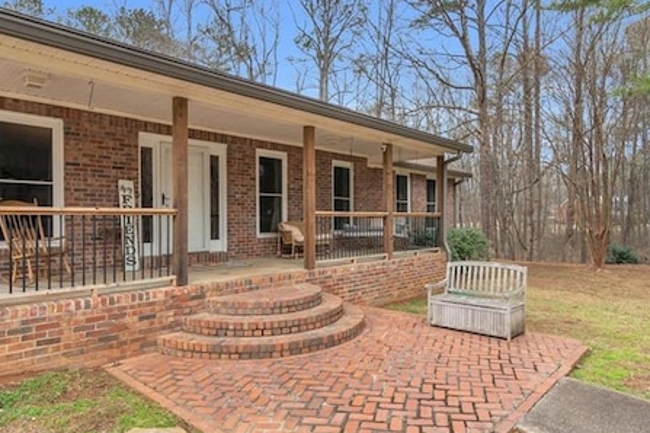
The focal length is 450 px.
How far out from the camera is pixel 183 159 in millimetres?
5411

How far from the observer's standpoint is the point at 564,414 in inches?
128

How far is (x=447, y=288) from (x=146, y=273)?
4.04 m

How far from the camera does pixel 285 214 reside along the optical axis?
32.2 ft

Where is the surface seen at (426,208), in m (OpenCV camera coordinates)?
(3.52, -0.27, 15.01)

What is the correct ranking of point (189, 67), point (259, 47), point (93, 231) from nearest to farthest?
1. point (189, 67)
2. point (93, 231)
3. point (259, 47)

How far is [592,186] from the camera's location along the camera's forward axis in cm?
1137

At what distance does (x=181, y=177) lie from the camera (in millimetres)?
5377

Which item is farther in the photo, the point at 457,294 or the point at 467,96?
the point at 467,96

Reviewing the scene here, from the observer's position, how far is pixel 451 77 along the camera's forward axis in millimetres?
16268

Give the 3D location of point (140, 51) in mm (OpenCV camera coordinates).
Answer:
(-1774, -1607, 4630)

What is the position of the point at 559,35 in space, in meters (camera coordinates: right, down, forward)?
(6.91, -5.33, 12.63)

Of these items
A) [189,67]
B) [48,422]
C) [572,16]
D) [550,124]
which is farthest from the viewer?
[550,124]

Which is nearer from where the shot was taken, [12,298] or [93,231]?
[12,298]

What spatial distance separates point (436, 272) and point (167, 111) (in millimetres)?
5941

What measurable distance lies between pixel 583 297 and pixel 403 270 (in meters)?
3.60

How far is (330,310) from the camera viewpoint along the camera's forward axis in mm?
5423

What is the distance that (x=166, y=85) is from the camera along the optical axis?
5.19m

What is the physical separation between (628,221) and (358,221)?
1518 cm

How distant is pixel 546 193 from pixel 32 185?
1951cm

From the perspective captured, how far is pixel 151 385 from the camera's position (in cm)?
406

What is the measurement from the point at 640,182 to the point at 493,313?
19.2m

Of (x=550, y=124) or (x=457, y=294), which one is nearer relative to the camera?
(x=457, y=294)
